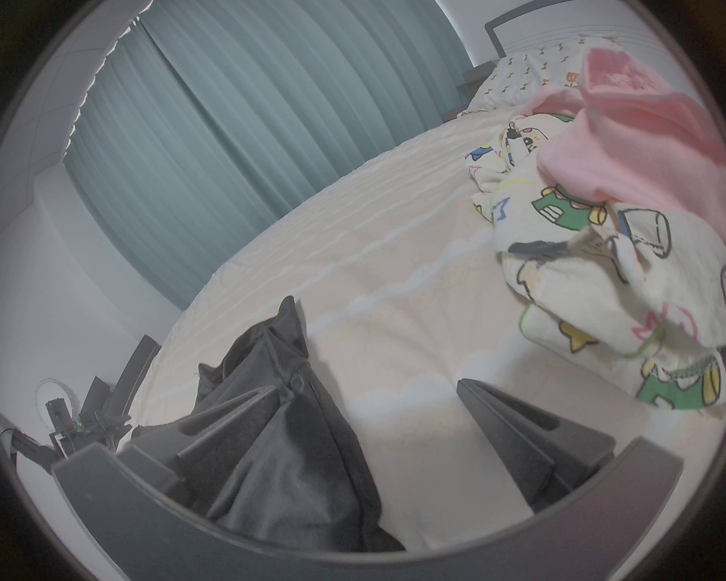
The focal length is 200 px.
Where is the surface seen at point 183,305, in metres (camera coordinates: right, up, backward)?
(-2.032, -0.162, -1.732)

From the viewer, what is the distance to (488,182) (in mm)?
147

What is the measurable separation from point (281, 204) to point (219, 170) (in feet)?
1.651

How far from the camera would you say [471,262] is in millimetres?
120

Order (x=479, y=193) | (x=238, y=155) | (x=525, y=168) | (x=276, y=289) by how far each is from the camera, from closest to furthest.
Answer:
1. (x=525, y=168)
2. (x=479, y=193)
3. (x=276, y=289)
4. (x=238, y=155)

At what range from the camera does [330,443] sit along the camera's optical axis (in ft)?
0.251

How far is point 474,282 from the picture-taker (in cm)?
10.9

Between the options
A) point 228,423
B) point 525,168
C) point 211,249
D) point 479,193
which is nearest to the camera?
point 228,423

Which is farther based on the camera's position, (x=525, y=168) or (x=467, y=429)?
(x=525, y=168)

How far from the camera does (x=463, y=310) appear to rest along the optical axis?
10.2 cm

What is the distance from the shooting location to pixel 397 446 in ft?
0.236

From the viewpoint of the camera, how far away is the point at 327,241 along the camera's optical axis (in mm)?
289

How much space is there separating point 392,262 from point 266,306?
0.177 m

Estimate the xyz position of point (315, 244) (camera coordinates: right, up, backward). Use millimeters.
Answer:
(-77, 76, -311)

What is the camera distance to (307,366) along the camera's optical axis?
11.7 centimetres

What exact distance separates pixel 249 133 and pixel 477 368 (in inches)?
57.80

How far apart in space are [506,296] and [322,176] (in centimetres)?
129.6

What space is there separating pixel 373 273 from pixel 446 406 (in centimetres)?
12.0

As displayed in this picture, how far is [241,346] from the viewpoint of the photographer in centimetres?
17.2

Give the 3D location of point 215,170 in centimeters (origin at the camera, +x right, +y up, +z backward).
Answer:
(-97.8, 80.2, -97.7)

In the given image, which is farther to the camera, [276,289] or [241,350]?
[276,289]

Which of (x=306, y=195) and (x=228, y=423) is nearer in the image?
(x=228, y=423)
